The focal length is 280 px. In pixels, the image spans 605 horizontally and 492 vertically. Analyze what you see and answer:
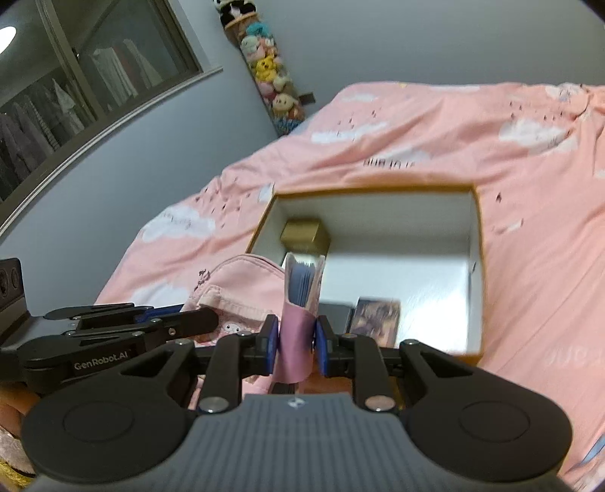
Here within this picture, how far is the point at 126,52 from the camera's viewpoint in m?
1.177

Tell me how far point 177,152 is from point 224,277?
1.574 meters

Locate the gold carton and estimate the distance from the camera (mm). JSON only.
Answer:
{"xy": [303, 234], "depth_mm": 449}

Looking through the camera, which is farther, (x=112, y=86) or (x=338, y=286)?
(x=112, y=86)

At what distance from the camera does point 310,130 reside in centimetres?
87.2

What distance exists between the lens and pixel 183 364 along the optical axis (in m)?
0.077

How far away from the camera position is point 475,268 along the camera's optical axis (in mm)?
290

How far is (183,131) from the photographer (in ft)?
4.980

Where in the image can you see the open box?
(476, 242)

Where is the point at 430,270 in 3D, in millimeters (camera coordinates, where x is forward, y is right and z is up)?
(384, 193, -22)

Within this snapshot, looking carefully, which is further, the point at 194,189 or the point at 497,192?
the point at 194,189

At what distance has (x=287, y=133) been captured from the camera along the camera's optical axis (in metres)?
2.130

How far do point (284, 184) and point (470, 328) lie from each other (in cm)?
46.1

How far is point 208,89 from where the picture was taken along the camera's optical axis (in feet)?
5.291

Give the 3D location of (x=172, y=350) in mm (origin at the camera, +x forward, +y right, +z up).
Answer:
(84, -41, -31)

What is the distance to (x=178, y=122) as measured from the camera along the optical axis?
4.842 feet

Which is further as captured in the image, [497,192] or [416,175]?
[416,175]

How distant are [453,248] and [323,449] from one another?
16.39 inches

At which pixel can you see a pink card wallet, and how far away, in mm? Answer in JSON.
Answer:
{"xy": [298, 325], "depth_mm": 132}

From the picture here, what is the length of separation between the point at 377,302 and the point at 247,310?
0.219m
